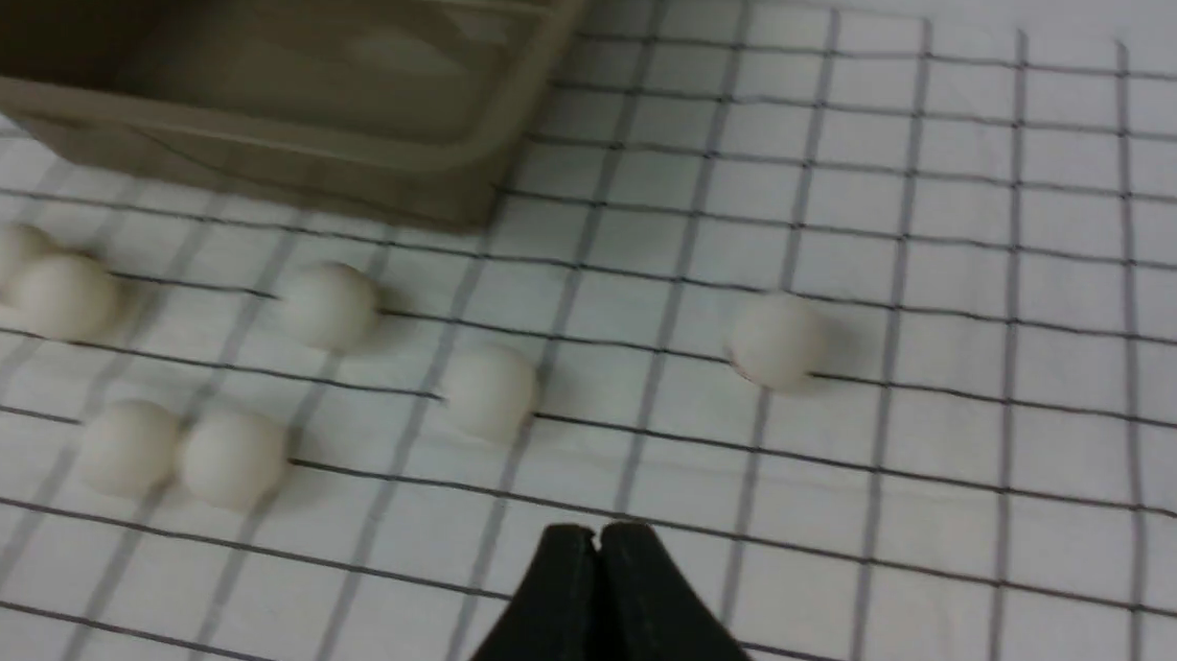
Query: What's the camera depth reading for the small matte white ball at pixel <130, 438>? Report lengths in millimetres.
Result: Roughly 356 millimeters from the viewpoint.
Query: Tell me how wide the small matte white ball at pixel <130, 438> is. Report lengths in millimetres.
Result: 35 millimeters or so.
